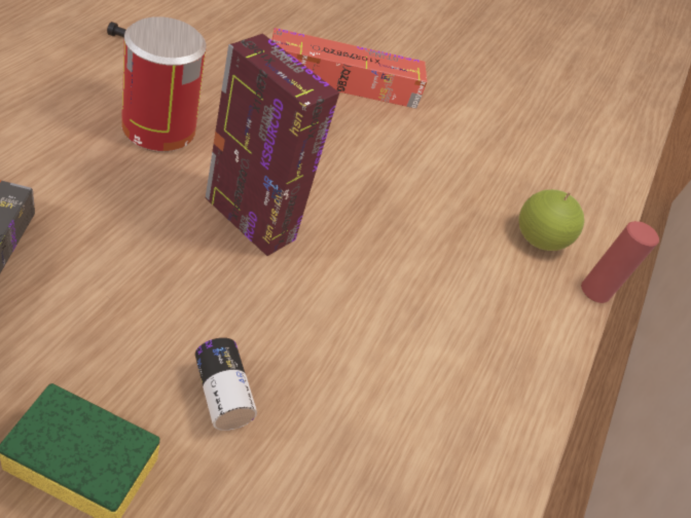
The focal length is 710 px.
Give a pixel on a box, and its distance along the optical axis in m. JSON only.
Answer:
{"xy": [358, 68], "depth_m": 0.822}

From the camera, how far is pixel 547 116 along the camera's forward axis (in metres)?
0.93

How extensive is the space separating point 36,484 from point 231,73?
335 mm

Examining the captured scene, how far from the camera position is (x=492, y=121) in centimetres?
88.6

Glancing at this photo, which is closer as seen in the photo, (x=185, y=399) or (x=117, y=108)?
(x=185, y=399)

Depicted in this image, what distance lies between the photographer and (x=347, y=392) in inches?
22.53

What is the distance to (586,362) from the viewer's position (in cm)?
66.1

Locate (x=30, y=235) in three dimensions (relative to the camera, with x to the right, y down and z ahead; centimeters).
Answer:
(-26.8, -2.0, 59.3)

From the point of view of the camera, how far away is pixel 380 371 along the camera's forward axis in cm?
59.4

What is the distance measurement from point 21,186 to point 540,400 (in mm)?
477

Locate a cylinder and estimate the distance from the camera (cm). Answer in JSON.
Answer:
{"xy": [619, 261], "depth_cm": 67.6}

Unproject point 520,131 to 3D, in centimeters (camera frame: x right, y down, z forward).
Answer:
(21.5, -15.7, 88.8)

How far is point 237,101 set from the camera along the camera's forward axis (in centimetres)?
57.6

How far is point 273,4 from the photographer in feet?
3.10

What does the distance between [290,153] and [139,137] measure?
20.4 centimetres

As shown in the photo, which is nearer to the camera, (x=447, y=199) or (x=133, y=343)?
(x=133, y=343)

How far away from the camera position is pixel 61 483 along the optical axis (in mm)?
437

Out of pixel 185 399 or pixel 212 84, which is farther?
pixel 212 84

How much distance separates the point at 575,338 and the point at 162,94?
445 mm

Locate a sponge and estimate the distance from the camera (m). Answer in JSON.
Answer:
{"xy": [79, 453], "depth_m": 0.451}
